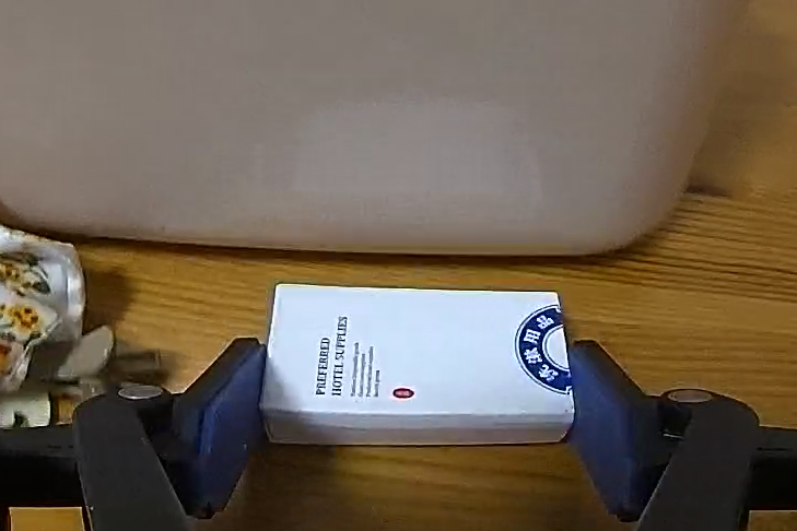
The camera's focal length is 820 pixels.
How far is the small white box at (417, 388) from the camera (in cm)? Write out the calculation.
Physical size ≈ 2.9 cm
Edge pixels: (416, 445), (421, 290)
Apparent size = √((421 - 416)² + (445 - 290)²) = 155 px
Distance = focal length × physical size / apparent size = 820 × 2.9 / 155 = 15.3 cm
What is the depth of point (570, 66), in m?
0.14
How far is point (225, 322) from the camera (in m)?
0.18
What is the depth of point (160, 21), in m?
0.14
